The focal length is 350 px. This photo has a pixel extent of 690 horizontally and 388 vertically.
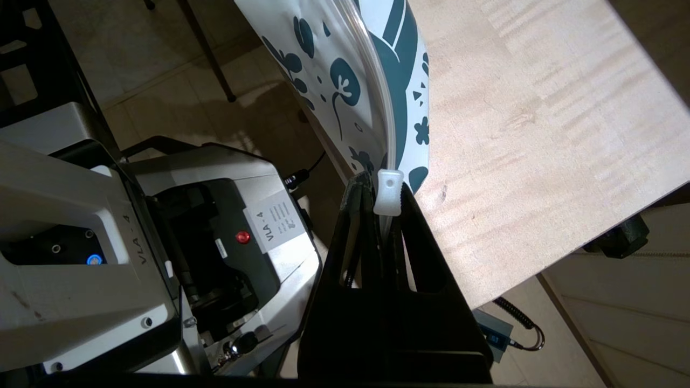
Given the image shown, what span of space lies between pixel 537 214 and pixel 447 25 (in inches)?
5.46

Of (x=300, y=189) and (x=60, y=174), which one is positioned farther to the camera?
(x=300, y=189)

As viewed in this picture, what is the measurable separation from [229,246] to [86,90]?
1.223ft

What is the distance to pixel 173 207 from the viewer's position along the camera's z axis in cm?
76.1

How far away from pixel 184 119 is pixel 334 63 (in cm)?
104.1

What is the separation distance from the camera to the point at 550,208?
21.5 cm

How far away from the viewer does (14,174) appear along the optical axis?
254mm

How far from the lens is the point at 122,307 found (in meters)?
0.305

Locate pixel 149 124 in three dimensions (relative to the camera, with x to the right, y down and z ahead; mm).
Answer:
(-593, -209, 1023)

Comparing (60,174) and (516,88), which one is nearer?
(516,88)

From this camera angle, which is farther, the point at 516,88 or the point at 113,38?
the point at 113,38

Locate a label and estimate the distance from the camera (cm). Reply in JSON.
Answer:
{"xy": [273, 225], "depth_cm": 71.7}

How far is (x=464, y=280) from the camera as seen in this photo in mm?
209

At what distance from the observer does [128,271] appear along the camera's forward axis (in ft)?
1.119

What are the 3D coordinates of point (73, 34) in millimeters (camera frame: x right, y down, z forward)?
(-867, -506, 1077)

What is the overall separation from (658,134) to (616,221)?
0.217 feet

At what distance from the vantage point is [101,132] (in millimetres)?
421

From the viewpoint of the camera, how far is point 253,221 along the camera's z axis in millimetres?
719
